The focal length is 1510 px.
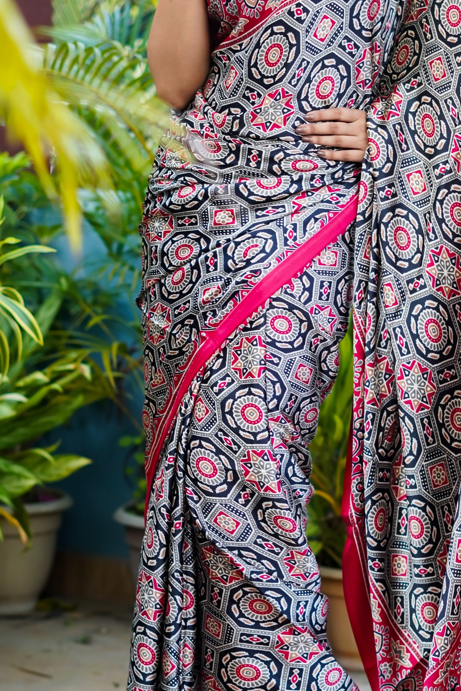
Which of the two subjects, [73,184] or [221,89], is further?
[221,89]

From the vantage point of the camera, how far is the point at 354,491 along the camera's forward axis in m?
2.24

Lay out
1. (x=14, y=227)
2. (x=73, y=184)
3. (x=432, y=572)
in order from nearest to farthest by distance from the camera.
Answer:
1. (x=73, y=184)
2. (x=432, y=572)
3. (x=14, y=227)

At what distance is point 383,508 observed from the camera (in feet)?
7.37

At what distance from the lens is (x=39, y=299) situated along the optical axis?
376cm

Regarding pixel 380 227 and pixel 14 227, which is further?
pixel 14 227

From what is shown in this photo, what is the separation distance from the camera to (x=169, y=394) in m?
2.29

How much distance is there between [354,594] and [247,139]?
70cm

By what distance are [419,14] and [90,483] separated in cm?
201

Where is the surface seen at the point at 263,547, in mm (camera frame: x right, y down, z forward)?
(49, 296, 2236)

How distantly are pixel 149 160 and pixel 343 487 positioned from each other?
4.18ft

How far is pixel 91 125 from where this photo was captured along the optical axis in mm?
3457

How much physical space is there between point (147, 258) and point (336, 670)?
2.26 ft

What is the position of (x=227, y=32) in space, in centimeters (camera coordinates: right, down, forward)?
(0, -48, 231)

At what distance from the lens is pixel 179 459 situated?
2257 millimetres

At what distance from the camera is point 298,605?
225 cm

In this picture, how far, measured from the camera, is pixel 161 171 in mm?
2312

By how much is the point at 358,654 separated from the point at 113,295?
107 centimetres

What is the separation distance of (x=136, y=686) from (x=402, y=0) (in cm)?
110

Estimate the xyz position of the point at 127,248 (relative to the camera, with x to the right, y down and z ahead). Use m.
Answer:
(-0.25, -0.24, 3.67)

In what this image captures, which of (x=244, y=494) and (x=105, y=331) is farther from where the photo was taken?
(x=105, y=331)

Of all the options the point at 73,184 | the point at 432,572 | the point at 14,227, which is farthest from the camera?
the point at 14,227

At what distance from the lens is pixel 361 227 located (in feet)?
7.33
